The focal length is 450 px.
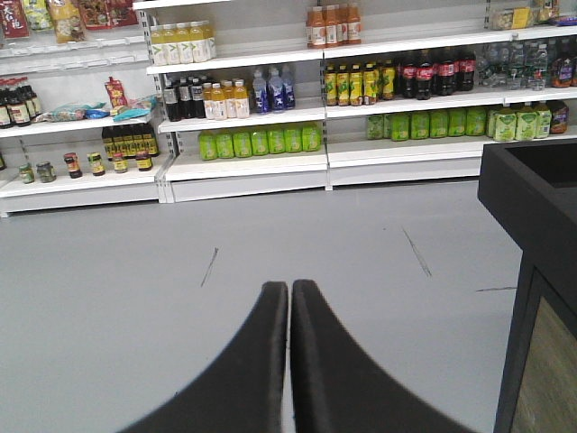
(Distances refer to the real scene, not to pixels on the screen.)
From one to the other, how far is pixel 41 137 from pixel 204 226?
129.8 centimetres

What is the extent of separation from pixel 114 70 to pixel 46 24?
1.312 feet

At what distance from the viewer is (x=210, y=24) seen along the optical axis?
95.72 inches

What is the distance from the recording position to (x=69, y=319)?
1641 mm

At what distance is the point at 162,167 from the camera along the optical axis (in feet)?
8.377

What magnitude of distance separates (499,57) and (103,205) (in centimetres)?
232.7

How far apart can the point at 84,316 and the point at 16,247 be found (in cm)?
80.3

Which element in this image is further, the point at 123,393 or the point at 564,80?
the point at 564,80

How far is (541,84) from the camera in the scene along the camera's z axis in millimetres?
2270

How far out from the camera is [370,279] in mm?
1688

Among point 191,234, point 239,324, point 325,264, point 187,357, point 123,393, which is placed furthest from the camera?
point 191,234

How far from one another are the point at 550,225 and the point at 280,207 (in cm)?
176.4

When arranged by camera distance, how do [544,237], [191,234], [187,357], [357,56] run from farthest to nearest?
[357,56], [191,234], [187,357], [544,237]

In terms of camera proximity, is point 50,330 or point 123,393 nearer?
point 123,393

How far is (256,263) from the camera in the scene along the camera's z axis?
73.06 inches

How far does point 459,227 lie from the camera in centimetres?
195.9

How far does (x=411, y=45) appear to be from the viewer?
2213 millimetres

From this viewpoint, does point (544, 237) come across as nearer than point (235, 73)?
Yes

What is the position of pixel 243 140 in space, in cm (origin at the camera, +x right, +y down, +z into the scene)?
(-23.9, -35.1, 249.9)

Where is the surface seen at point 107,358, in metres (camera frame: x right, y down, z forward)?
(-0.572, 0.499, 1.440)

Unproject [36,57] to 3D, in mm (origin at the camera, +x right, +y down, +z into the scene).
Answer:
(-1398, -816, 2517)

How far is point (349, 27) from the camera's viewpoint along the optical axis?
2290mm

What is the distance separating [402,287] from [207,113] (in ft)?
4.501
